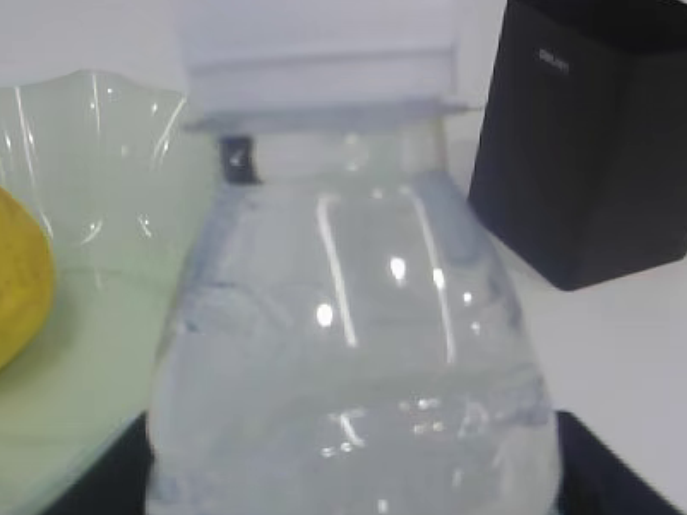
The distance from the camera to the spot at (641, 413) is 26.1cm.
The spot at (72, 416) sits 24.3cm from the camera.
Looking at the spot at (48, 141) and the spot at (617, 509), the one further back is the spot at (48, 141).
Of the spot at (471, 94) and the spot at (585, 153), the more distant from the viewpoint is the spot at (471, 94).
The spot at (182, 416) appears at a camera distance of 10.0cm.
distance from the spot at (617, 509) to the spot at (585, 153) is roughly 23.8cm
